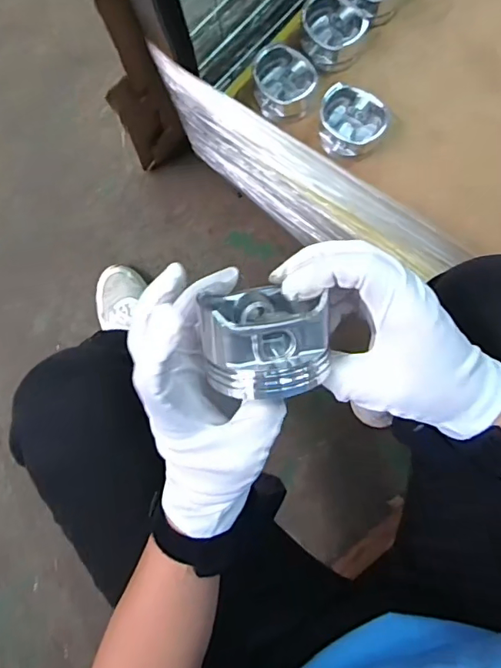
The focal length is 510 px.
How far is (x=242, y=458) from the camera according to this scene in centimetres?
29.5

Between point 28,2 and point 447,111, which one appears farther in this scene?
point 28,2

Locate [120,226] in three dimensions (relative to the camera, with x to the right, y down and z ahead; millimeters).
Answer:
(-227, -189, 873)

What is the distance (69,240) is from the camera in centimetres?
86.5

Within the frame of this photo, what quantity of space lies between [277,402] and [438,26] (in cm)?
54.6

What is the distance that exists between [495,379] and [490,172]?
38.1 centimetres

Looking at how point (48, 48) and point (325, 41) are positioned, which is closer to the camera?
point (325, 41)

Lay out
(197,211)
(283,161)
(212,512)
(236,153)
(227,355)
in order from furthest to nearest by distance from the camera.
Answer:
(197,211) → (236,153) → (283,161) → (212,512) → (227,355)

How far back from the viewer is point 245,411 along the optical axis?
0.298 metres

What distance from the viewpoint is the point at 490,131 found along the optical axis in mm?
583

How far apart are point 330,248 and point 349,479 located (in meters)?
0.568

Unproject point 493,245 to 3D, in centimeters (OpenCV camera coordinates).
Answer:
(28.8, -10.6, 59.2)

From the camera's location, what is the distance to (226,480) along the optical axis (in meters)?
0.301

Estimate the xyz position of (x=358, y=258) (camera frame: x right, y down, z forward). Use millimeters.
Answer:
(62, -43, 287)

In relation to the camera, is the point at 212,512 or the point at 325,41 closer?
the point at 212,512

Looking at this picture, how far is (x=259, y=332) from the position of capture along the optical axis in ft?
0.896

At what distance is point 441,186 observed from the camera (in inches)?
23.50

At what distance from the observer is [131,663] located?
35.5 centimetres

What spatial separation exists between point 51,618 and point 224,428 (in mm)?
736

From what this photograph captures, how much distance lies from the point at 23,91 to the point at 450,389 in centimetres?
95.4

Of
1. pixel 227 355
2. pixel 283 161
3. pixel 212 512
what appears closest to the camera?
pixel 227 355

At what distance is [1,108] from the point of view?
93.1cm

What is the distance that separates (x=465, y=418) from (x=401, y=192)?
38.5 centimetres
